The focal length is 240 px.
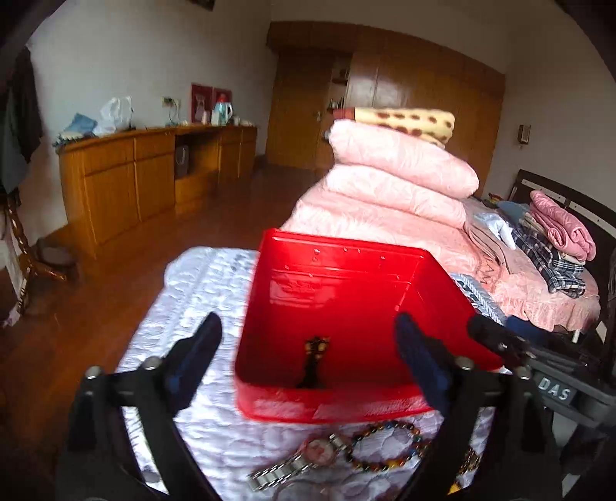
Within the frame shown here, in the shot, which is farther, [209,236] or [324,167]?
[324,167]

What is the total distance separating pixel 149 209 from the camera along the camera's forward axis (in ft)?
4.404

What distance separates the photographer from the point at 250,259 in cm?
36.4

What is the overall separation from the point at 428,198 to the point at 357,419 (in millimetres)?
904

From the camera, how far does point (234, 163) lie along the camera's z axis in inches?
91.16

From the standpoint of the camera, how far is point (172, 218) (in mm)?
1563

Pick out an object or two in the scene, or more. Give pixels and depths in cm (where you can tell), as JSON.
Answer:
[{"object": "wooden floor", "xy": [96, 308]}, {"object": "wooden sideboard", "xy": [154, 174], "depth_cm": 128.9}, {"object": "red box", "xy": [347, 293], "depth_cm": 33.8}, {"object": "silver watch", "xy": [300, 463]}, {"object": "coloured bead bracelet", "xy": [385, 447]}, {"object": "black bead bracelet", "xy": [314, 362]}]

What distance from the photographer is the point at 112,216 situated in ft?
3.414

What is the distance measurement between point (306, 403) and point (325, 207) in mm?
721

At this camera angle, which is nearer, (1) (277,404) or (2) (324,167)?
(1) (277,404)

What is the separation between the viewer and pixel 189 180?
1666mm

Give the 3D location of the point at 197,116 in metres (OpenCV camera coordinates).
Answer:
(-1.190, -1.449, 2.011)

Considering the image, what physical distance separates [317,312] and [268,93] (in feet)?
13.483

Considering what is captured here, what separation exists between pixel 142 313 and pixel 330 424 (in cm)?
98.6

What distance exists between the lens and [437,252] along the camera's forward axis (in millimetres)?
724

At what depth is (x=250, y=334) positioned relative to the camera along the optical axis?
0.201 metres

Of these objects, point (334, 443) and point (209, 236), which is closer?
point (334, 443)

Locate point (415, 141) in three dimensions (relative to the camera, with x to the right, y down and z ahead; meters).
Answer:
(0.420, -0.441, 0.798)
